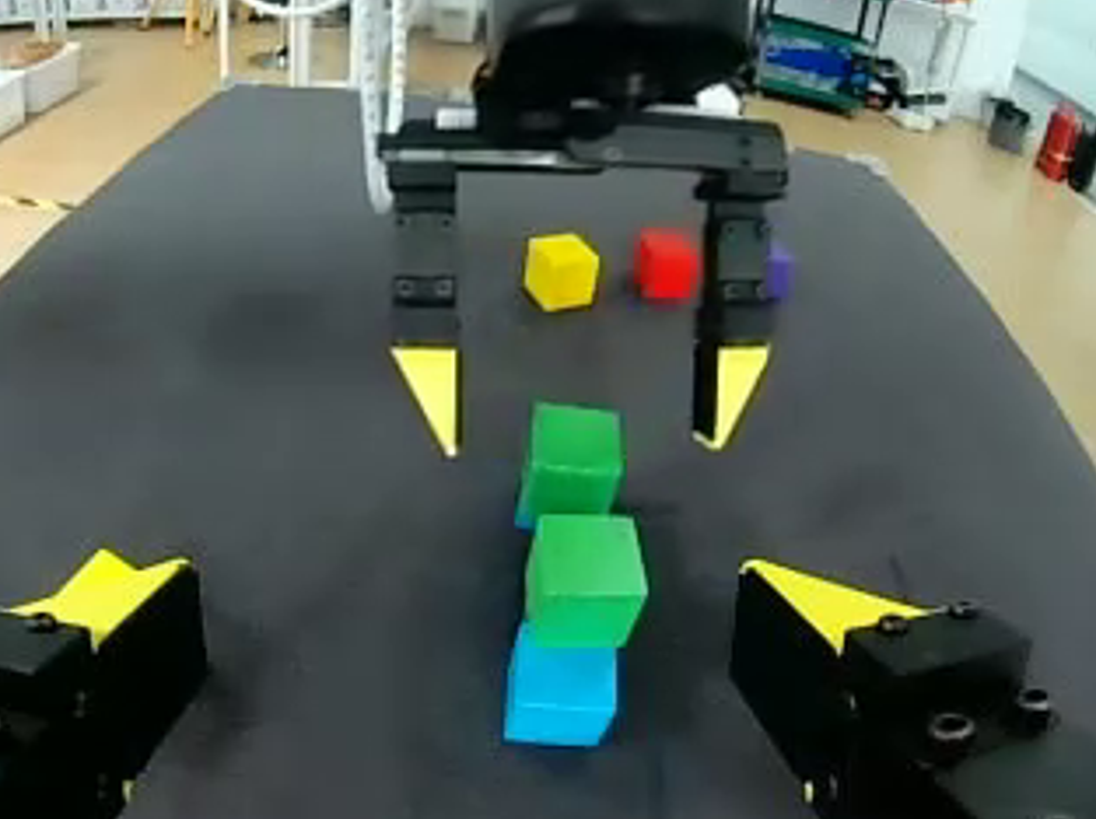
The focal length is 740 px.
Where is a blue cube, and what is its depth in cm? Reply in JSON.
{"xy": [562, 691], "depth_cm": 19.5}
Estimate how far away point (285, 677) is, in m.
0.217
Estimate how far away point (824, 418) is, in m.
0.358
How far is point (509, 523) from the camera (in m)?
0.286
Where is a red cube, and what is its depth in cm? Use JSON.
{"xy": [663, 250], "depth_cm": 42.7}
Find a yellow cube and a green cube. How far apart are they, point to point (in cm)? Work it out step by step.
Yellow cube: pixel (562, 260), depth ≈ 40.8 cm
Green cube: pixel (586, 565), depth ≈ 20.1 cm
Gap across the image ≈ 10.2 cm
Depth gap = 40.8 − 20.1 = 20.7 cm
Total distance = √(gap across the image² + depth gap²) = √(10.2² + 20.7²) = 23.1 cm
